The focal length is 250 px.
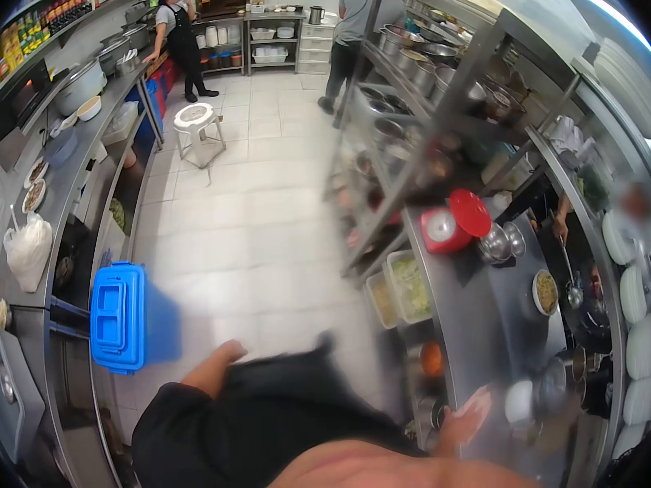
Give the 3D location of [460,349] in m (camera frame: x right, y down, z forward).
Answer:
(0.413, 0.322, 0.633)

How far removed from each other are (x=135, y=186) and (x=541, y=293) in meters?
2.610

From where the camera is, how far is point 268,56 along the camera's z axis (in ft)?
8.319

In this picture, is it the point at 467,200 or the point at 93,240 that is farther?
the point at 93,240

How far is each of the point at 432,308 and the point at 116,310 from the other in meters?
1.173

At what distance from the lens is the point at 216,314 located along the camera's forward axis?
4.288 ft

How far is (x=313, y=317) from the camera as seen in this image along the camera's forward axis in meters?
1.416

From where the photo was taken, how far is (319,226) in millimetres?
1789

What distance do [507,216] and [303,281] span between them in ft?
3.824

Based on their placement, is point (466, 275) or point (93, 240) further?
point (93, 240)

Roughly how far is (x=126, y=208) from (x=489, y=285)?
7.264ft

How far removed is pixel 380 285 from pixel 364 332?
30.4 cm

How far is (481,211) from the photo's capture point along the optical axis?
2.190 feet

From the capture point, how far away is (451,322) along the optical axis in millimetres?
678

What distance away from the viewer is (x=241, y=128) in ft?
7.154

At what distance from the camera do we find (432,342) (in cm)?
90.9

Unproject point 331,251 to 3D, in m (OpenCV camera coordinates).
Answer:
(0.041, 0.048, 1.648)

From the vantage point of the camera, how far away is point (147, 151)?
164.8 centimetres

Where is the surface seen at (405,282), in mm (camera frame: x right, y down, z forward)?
(349, 170, 1049)

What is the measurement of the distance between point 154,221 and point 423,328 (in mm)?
1948
